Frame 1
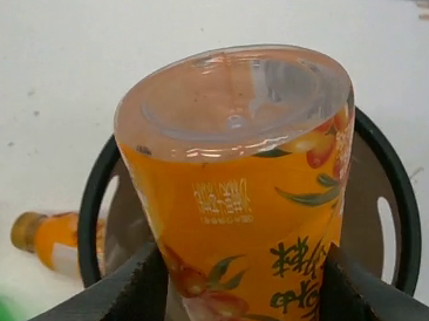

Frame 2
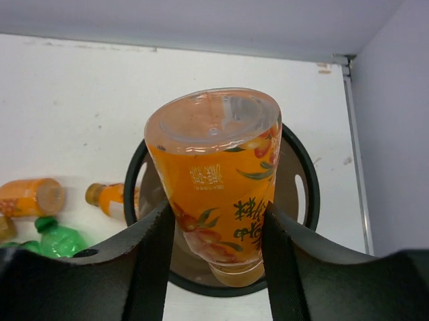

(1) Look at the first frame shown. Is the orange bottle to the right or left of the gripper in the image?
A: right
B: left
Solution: B
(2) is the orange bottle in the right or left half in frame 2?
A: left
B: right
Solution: A
